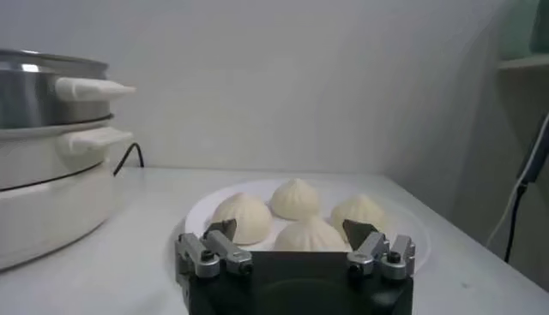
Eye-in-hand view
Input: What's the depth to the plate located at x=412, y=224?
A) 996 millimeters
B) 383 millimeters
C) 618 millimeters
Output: B) 383 millimeters
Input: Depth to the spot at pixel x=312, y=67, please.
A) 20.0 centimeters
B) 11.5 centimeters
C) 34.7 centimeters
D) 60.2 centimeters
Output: D) 60.2 centimeters
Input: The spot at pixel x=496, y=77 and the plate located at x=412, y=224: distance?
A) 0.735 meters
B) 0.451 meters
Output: B) 0.451 meters
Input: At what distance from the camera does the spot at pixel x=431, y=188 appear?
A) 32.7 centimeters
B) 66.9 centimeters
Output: B) 66.9 centimeters
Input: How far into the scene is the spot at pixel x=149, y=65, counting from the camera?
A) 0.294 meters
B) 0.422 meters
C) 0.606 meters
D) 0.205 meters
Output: C) 0.606 meters
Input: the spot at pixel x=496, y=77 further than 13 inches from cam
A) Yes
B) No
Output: A) Yes
